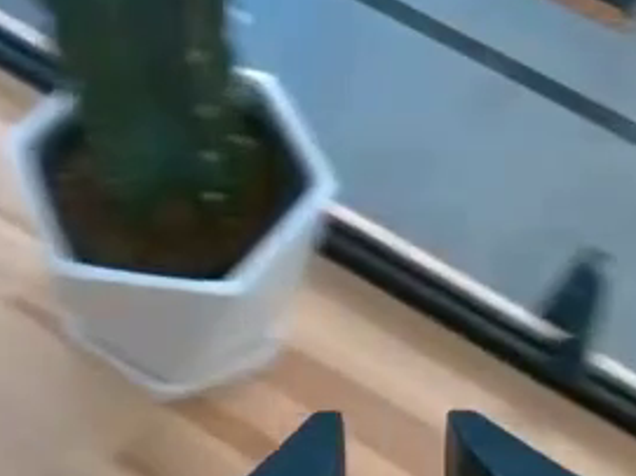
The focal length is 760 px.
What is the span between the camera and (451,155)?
175.7cm

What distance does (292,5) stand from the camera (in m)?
1.993

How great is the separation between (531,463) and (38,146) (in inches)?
12.30

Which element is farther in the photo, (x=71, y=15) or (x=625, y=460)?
(x=625, y=460)

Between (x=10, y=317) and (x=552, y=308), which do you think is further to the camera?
(x=552, y=308)

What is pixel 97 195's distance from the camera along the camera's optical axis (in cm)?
35.2

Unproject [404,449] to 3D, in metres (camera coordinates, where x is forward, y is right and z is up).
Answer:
(0.430, 0.050, -0.122)

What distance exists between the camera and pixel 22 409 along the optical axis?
0.414 m

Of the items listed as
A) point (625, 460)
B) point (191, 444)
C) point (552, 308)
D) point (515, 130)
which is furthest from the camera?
point (515, 130)

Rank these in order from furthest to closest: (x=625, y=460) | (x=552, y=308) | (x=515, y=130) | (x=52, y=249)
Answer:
(x=515, y=130), (x=552, y=308), (x=625, y=460), (x=52, y=249)

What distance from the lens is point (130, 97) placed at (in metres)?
0.290

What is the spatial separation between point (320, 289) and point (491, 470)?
40.3cm

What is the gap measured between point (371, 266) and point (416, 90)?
57.00 inches

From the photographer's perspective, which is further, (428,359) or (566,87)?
(566,87)

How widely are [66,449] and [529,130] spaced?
1.614 m

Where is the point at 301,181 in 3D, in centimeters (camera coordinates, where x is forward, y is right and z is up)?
(35.8, -0.7, 2.5)

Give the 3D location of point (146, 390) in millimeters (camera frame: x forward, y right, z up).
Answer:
(425, -97, -87)

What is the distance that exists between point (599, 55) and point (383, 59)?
1.930 feet

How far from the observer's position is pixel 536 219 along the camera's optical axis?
168.1 cm

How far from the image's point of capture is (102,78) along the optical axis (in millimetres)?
275

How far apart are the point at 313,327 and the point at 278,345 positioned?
3.5 cm

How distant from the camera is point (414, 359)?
0.465 m

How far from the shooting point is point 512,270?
159.0cm
